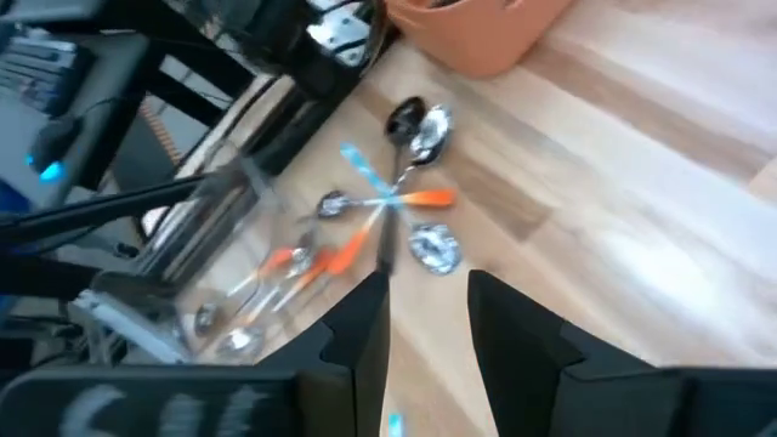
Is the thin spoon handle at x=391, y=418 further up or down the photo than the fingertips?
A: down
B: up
A
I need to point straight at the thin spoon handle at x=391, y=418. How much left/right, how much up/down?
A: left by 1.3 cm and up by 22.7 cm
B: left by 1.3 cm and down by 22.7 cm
B
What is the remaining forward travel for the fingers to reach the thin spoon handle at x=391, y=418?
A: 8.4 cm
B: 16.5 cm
B
